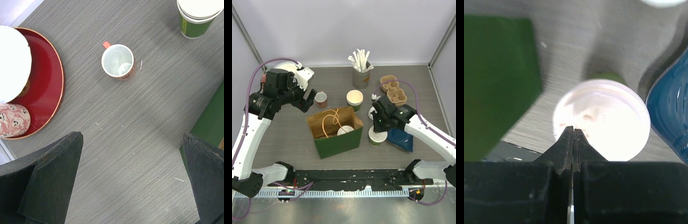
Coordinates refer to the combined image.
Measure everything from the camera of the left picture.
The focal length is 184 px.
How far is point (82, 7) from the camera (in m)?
0.489
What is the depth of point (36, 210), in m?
0.080
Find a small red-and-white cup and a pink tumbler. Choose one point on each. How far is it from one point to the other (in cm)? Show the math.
Small red-and-white cup: at (118, 61), depth ≈ 43.7 cm
Pink tumbler: at (7, 122), depth ≈ 41.7 cm
Gap across the image ≈ 29.2 cm
Depth gap = 43.7 - 41.7 = 2.0 cm
Straight-line distance = sqrt(gap across the image^2 + depth gap^2) = sqrt(29.2^2 + 2.0^2) = 29.3 cm
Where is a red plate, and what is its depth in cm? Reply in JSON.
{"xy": [49, 88], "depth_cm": 49.3}
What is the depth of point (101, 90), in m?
0.473
